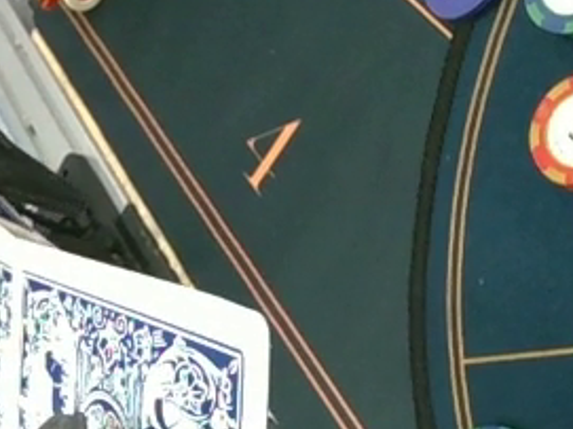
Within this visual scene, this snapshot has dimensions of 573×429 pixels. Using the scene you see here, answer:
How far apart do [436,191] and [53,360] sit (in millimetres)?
264

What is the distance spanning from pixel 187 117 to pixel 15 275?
0.362 metres

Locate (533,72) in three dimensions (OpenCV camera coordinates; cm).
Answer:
(9.4, -5.3, 37.7)

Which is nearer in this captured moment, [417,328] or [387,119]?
[417,328]

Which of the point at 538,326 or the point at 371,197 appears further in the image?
the point at 371,197

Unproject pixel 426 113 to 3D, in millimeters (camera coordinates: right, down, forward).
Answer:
(58, -42, 413)

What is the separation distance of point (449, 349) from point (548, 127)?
0.097 metres

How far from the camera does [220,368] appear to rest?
125 mm

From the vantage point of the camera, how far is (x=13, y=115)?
0.677 meters

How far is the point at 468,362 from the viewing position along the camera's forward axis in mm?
381

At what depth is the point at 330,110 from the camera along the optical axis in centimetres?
45.4

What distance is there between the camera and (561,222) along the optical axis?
361 mm

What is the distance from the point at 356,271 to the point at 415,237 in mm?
36

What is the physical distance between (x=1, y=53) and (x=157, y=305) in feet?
2.011

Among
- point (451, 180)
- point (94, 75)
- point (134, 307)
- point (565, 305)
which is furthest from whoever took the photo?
point (94, 75)

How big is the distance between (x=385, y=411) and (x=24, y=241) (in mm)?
264

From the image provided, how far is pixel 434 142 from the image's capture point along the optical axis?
0.408m

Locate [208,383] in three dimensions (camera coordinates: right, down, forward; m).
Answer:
(-0.011, 0.024, 0.126)

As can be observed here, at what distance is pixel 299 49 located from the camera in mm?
476

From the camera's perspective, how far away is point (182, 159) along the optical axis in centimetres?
53.3

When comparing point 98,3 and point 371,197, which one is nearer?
point 371,197

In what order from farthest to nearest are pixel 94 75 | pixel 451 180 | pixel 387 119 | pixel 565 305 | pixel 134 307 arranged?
pixel 94 75
pixel 387 119
pixel 451 180
pixel 565 305
pixel 134 307

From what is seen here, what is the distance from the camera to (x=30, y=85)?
665 mm
